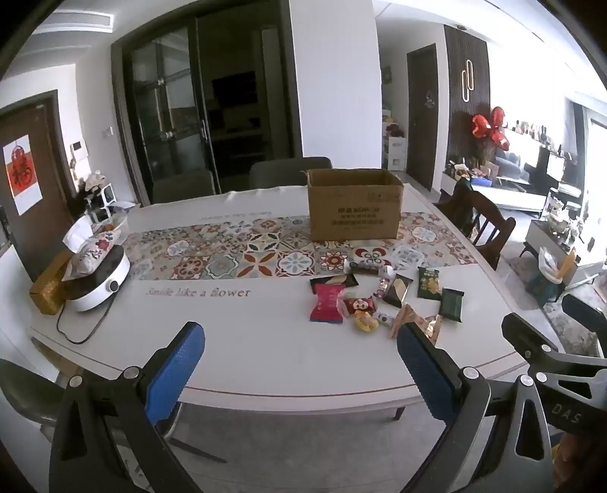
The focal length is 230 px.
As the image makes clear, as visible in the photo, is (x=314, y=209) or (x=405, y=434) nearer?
(x=314, y=209)

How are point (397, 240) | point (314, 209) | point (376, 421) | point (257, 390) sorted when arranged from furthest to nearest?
point (376, 421), point (397, 240), point (314, 209), point (257, 390)

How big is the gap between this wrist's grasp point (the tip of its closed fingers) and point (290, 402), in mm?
220

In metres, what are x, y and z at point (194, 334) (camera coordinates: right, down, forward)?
(-0.050, 0.036, 0.098)

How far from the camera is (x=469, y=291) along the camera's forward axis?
1.311 ft

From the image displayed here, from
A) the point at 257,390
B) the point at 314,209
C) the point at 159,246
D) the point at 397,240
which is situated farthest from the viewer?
the point at 159,246

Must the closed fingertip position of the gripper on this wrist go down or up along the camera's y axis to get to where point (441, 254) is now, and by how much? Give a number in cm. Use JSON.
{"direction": "up", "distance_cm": 4.4}

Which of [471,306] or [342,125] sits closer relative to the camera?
[471,306]

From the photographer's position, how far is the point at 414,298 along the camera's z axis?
1.346 ft

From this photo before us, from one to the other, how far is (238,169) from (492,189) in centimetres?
273.6

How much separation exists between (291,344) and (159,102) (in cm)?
208.0

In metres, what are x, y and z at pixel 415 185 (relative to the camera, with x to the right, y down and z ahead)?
(1.662, -1.053, 2.967)

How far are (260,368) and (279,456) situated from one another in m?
0.713

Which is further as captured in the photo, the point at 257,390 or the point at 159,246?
the point at 159,246

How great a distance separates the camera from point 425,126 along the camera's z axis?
250.6 centimetres

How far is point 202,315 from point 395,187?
1.633 feet

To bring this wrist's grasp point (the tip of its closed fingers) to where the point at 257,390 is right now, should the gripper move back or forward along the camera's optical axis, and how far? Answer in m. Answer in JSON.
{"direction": "forward", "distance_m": 0.164}

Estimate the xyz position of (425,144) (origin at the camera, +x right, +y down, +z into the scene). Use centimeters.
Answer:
(172.9, -157.1, 261.9)

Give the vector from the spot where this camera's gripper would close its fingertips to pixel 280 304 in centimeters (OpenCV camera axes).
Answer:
(-3.9, 5.2, 30.0)

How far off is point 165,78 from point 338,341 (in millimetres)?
2133

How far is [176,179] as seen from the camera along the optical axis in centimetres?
97.5

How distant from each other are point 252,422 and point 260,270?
0.749 m

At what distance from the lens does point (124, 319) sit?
0.406 meters

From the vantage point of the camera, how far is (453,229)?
60.0 centimetres

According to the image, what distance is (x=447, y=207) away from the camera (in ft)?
2.712

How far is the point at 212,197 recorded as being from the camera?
3.114 ft

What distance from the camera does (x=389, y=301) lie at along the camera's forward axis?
16.03 inches
